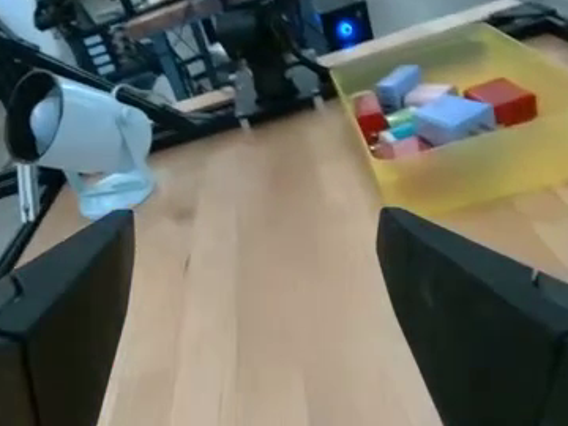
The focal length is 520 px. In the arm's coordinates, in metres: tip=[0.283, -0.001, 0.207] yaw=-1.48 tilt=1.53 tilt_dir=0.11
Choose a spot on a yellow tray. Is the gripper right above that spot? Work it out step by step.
Yellow tray: pixel (526, 156)
Where the gripper would land: below the image
Offset right in the image ≈ 0.185 m
Offset up in the image ≈ 0.274 m
Image right, in the arm's axes = (cos(yaw), sin(yaw)) = (cos(-1.48), sin(-1.48)) = (0.091, -0.996)
Image up, in the arm's axes = (-sin(yaw), cos(yaw)) = (0.996, 0.091)
Move = offset right × image right + offset up × image up = 0.185 × (0.091, -0.996) + 0.274 × (0.996, 0.091) = (0.290, -0.159) m
Target = tip + move = (0.283, -0.001) + (0.290, -0.159) = (0.573, -0.160) m
Distance to move = √(0.290² + (-0.159)²) = 0.331 m
Lined up (within 0.02 m)? 0.331 ≥ 0.02, so no
